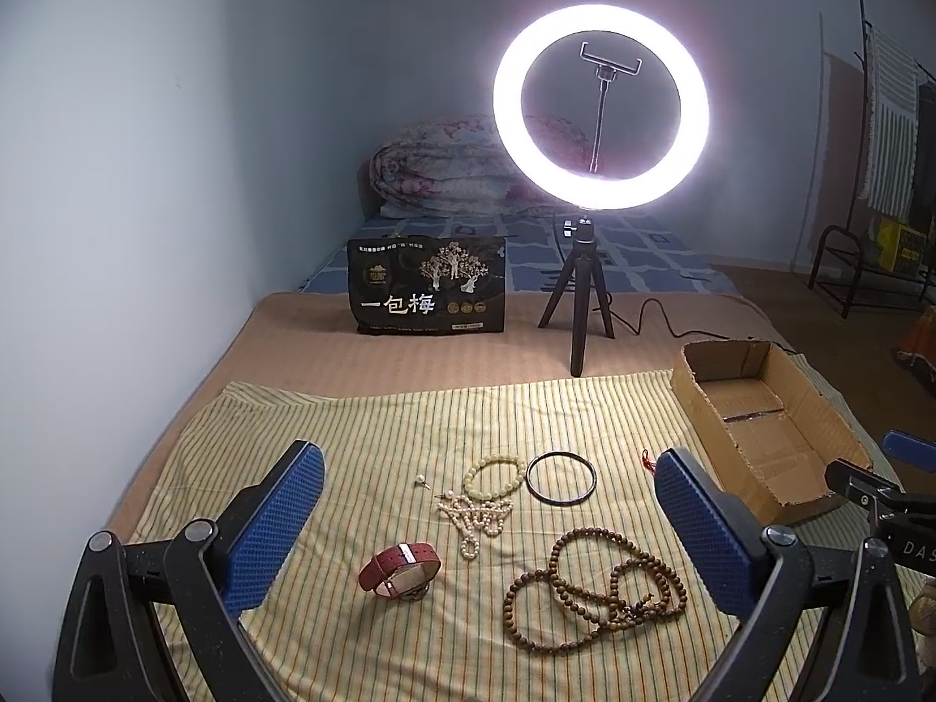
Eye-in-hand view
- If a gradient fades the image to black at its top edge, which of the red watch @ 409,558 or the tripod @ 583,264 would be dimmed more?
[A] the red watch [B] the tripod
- [B] the tripod
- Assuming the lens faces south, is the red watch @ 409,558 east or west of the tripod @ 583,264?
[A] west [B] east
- [B] east
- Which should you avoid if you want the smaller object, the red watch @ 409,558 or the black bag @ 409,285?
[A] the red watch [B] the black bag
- [B] the black bag
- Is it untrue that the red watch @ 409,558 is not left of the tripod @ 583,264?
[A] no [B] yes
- [B] yes
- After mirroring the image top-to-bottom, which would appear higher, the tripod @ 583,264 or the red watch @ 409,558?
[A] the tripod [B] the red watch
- [B] the red watch
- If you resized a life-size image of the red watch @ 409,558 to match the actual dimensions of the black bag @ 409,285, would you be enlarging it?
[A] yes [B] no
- [A] yes
